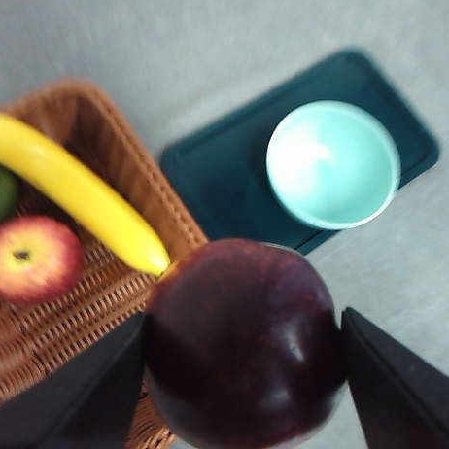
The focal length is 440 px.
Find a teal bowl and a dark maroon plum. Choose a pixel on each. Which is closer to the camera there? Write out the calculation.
Teal bowl: at (332, 156), depth ≈ 45.2 cm
Dark maroon plum: at (246, 370), depth ≈ 10.0 cm
Depths: 10.0 < 45.2
Answer: dark maroon plum
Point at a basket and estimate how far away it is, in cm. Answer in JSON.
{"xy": [4, 347], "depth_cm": 34.4}
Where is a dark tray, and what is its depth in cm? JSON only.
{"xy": [214, 167], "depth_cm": 44.1}
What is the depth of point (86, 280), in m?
0.386
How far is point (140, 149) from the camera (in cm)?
37.1
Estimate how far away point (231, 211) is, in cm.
43.1
